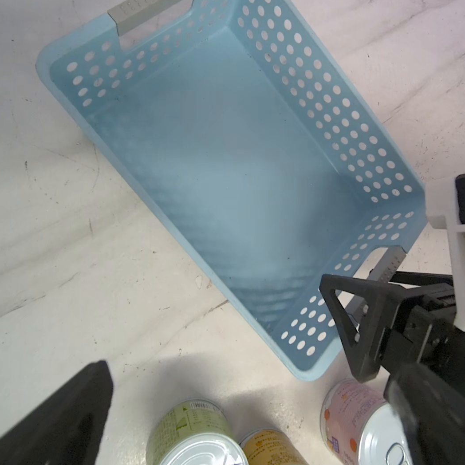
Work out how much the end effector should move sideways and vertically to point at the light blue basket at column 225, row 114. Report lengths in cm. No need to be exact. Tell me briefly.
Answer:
4 cm left and 3 cm up should do it.
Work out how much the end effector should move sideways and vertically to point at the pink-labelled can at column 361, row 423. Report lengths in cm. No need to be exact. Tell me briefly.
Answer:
9 cm right and 19 cm down should do it.
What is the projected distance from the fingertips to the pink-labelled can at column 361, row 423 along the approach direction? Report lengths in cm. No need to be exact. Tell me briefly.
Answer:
Roughly 10 cm ahead of the tips.
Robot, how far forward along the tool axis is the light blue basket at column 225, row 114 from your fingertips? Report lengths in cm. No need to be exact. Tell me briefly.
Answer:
The light blue basket at column 225, row 114: 27 cm.
